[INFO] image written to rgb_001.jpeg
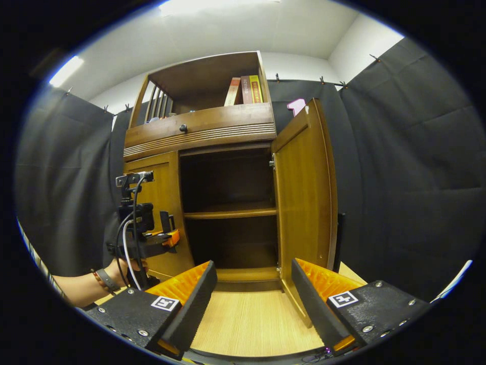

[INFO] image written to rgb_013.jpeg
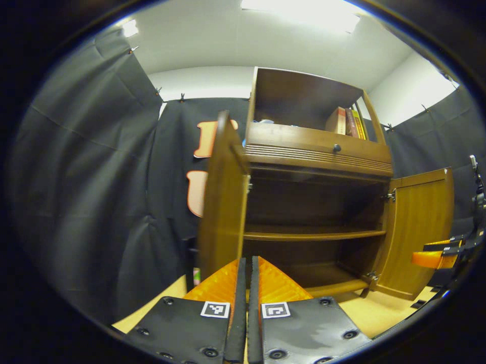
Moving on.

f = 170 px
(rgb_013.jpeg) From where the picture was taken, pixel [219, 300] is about 69 mm away.
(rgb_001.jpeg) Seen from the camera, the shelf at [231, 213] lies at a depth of 508 mm.
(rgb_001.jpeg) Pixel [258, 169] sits 842 mm from the camera.
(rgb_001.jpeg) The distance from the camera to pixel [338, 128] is 930 mm.
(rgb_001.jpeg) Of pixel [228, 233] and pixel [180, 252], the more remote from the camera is pixel [228, 233].
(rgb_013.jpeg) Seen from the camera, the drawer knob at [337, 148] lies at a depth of 452 mm.
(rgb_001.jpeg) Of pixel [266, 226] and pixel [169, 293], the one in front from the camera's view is pixel [169, 293].
